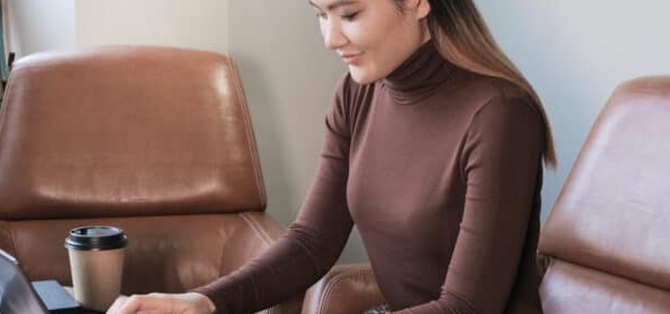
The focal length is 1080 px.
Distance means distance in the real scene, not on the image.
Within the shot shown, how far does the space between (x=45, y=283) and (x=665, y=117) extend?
3.36 ft

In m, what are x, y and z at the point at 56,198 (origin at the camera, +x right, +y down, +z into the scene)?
(-0.58, 0.09, 2.25)

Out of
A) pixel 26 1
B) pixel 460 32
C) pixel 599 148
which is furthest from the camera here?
pixel 26 1

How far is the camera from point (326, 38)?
153 cm

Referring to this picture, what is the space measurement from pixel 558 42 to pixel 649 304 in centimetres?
80

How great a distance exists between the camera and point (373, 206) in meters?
1.61

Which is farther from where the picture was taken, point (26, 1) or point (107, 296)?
point (26, 1)

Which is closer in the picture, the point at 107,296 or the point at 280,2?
the point at 107,296

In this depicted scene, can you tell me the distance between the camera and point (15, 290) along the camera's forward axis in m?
1.23

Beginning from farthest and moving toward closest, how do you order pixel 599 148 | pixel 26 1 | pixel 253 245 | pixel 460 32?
1. pixel 26 1
2. pixel 253 245
3. pixel 599 148
4. pixel 460 32

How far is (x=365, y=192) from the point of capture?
164 centimetres

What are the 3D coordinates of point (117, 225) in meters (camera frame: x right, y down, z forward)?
(-0.46, 0.14, 2.27)

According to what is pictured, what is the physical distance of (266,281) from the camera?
1.65m

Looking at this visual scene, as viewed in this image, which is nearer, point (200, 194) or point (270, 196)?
point (200, 194)

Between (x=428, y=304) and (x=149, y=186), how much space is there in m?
1.06

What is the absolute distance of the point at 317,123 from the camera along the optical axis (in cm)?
294

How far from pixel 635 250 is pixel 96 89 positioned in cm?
120

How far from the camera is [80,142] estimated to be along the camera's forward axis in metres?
2.30

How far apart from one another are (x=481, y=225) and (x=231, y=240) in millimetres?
978

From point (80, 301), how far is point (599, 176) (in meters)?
0.88

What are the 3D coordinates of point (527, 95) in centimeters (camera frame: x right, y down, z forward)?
(26, -8, 148)

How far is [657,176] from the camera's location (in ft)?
5.69

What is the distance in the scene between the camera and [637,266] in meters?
1.73
